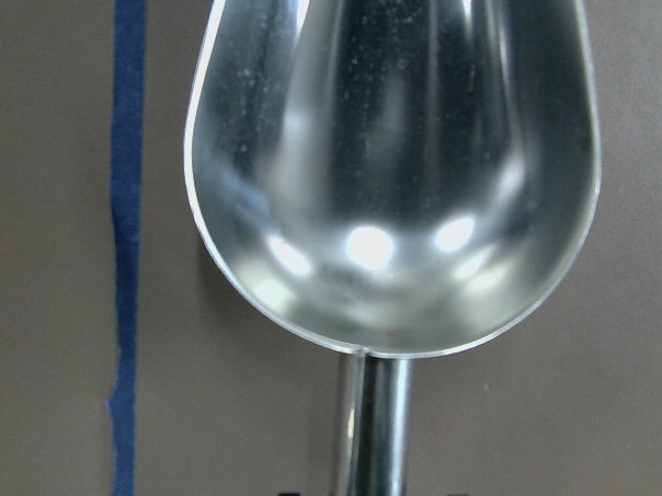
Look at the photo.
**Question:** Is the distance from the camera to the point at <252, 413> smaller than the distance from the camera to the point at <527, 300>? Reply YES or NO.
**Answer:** NO

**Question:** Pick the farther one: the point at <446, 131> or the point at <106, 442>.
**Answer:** point at <106, 442>

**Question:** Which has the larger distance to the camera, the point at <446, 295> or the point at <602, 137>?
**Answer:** point at <602, 137>

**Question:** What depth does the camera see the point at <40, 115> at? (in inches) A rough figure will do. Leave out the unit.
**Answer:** 6

